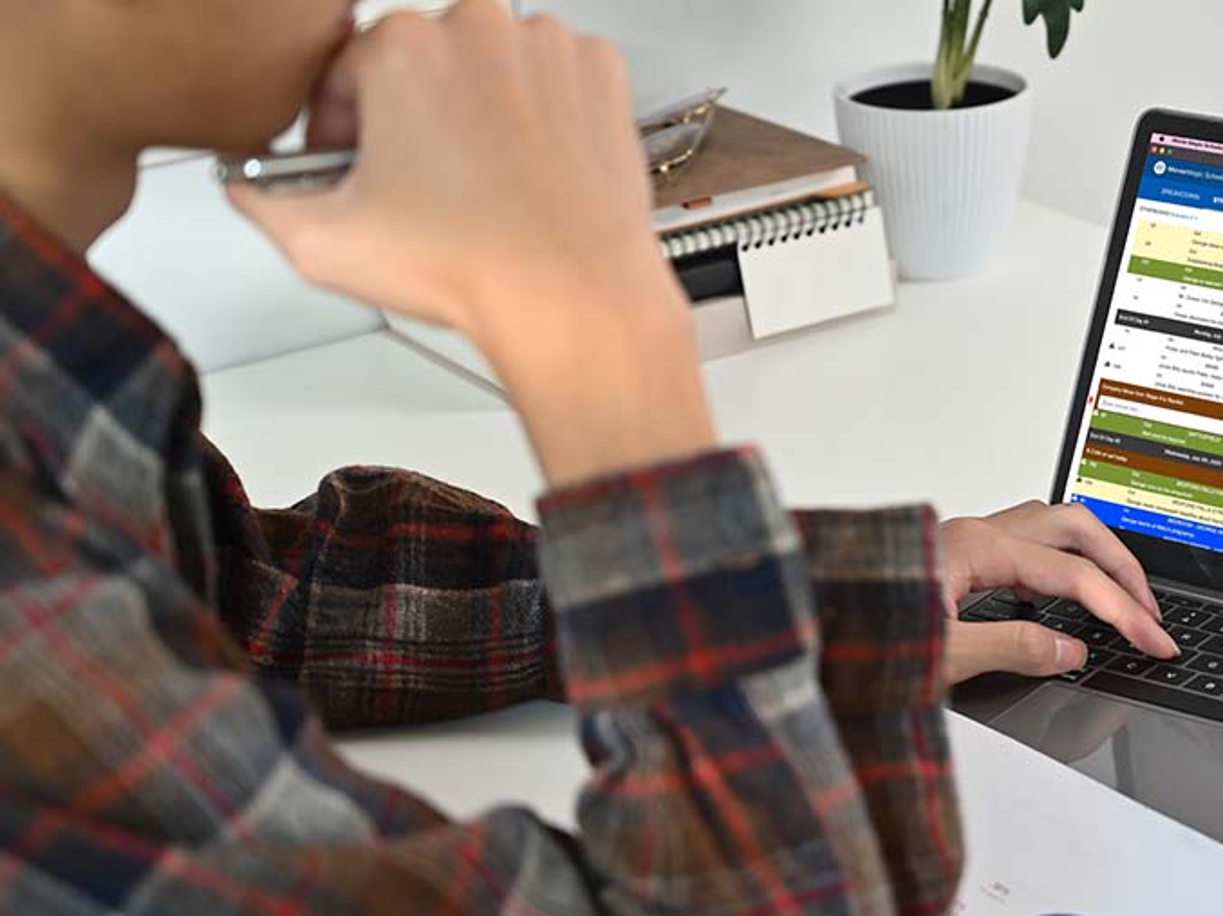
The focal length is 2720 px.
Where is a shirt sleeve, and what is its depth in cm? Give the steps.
Position in the image: (389, 597)
Edges: (215, 546), (553, 647)
Apparent size = sqrt((553 - 215)^2 + (647 - 546)^2) = 353 px
True size ≈ 15.0 cm
Distance from the camera = focal length * true size / apparent size = 2720 * 15.0 / 353 = 115.6 cm
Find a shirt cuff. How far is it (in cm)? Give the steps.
Position in the image: (674, 582)
Edges: (555, 607), (799, 553)
Apparent size = sqrt((799 - 555)^2 + (607 - 553)^2) = 250 px
True size ≈ 8.5 cm
Distance from the camera = focal length * true size / apparent size = 2720 * 8.5 / 250 = 92.5 cm
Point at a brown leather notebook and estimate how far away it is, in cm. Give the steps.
Position in the image: (748, 159)
Edges: (654, 179), (860, 154)
Apparent size = sqrt((860 - 654)^2 + (179 - 154)^2) = 208 px
True size ≈ 12.4 cm
Distance from the camera = focal length * true size / apparent size = 2720 * 12.4 / 208 = 162.2 cm
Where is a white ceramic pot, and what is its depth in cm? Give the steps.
Position in the image: (940, 168)
Edges: (905, 64), (974, 271)
Apparent size = sqrt((974 - 905)^2 + (271 - 64)^2) = 218 px
True size ≈ 13.6 cm
Distance from the camera = focal length * true size / apparent size = 2720 * 13.6 / 218 = 169.7 cm
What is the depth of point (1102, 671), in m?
1.209
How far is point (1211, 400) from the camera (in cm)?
127.4
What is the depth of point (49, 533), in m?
0.892
